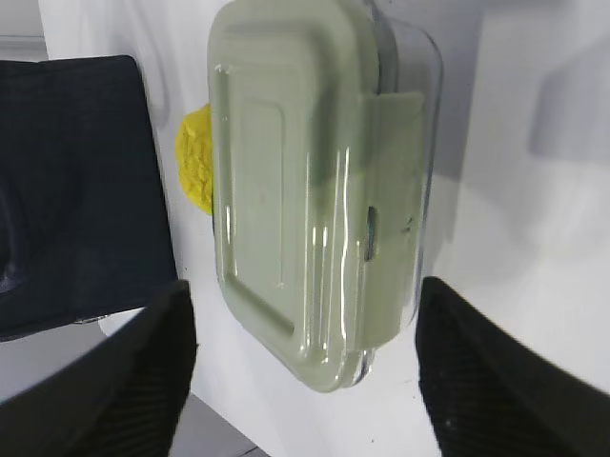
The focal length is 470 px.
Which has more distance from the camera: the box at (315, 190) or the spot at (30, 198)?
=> It's the spot at (30, 198).
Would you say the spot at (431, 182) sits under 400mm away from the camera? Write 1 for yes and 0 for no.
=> 1
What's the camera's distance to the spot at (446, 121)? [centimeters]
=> 18.0cm or so.
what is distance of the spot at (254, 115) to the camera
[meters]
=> Somewhere near 0.174m.
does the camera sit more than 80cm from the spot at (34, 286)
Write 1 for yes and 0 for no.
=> 0
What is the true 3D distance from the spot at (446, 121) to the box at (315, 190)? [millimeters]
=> approx 65mm
